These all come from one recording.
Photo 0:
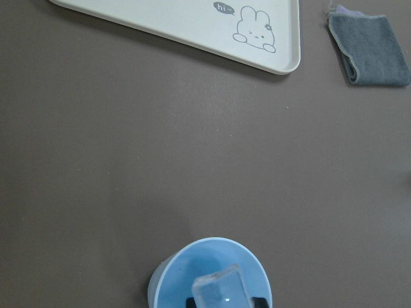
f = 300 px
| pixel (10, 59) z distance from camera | 26cm |
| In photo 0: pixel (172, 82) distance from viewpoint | 32cm |
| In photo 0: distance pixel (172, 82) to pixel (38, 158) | 15cm |
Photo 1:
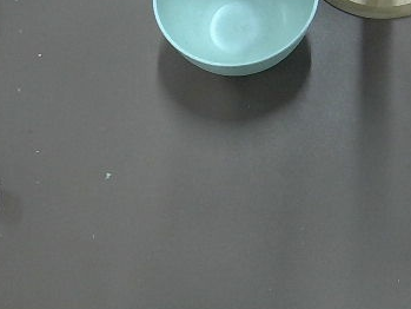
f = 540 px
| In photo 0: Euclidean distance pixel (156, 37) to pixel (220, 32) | 8cm |
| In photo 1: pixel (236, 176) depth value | 45cm |
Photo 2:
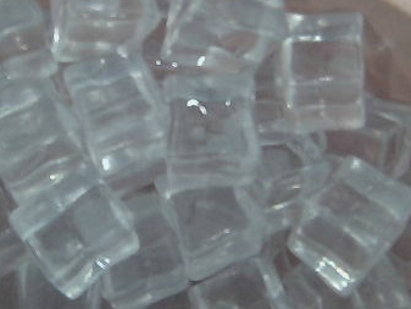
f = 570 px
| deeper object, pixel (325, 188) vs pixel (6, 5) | pixel (325, 188) |
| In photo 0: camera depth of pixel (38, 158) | 25cm |
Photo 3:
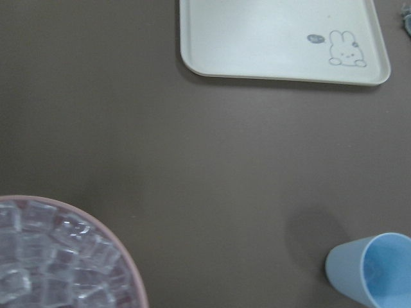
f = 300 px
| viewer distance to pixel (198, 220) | 35cm |
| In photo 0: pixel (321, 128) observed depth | 37cm |
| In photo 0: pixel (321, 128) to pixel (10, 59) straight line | 34cm |
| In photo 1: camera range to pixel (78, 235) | 46cm |
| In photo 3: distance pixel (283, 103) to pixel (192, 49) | 15cm |
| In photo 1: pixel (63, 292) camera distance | 44cm |
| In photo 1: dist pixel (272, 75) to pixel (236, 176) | 10cm |
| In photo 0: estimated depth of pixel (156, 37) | 33cm |
